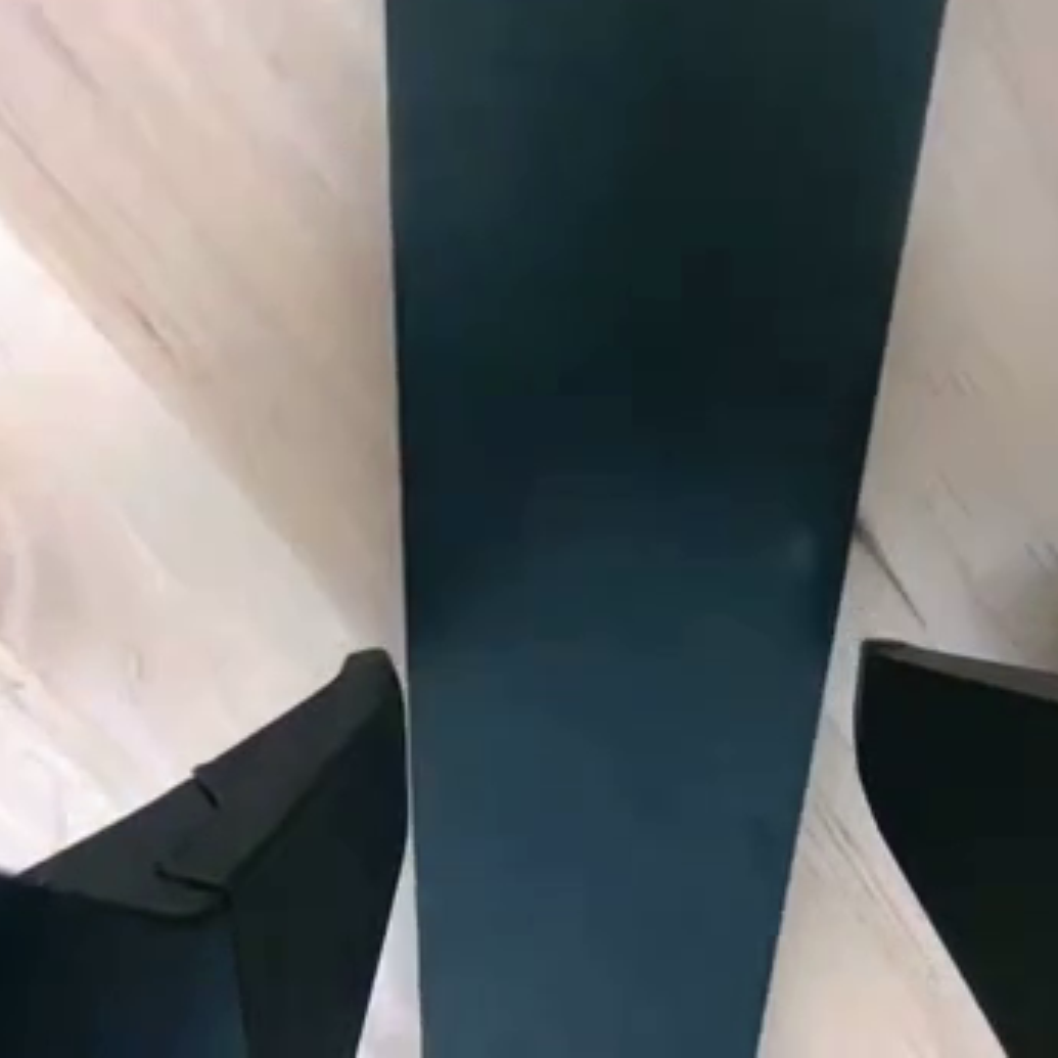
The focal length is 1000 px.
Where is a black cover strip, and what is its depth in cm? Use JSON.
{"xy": [660, 102], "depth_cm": 8.8}
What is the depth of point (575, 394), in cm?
9.9
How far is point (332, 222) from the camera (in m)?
0.102
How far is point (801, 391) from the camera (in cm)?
9.9
